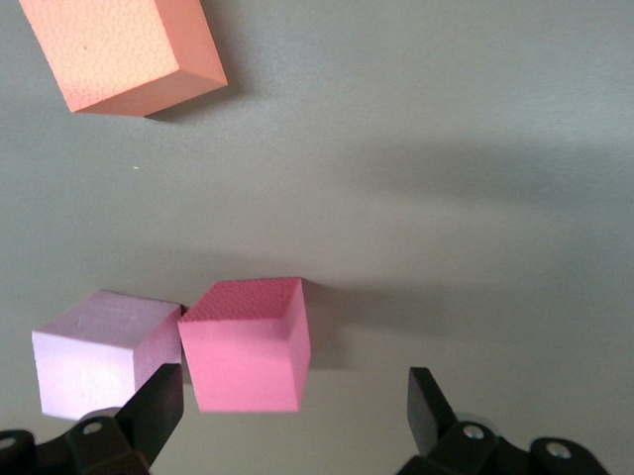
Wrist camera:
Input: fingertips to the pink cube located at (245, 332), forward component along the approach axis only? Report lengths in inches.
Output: 1.7 inches
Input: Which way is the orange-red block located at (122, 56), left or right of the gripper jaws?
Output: left
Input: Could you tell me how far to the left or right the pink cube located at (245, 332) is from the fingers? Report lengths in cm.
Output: 3.0 centimetres left
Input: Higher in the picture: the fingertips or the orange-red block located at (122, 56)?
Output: the orange-red block located at (122, 56)
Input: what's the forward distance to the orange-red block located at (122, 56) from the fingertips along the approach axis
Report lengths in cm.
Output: 1.5 centimetres
